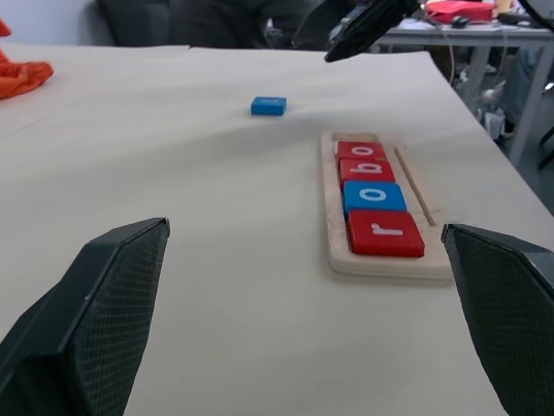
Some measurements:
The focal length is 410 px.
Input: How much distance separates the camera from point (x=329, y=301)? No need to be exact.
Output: 17 cm
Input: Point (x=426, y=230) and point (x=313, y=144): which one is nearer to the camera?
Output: Point (x=426, y=230)
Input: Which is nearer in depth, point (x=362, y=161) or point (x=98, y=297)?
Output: Point (x=98, y=297)
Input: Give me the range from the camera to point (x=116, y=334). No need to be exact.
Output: 7 cm
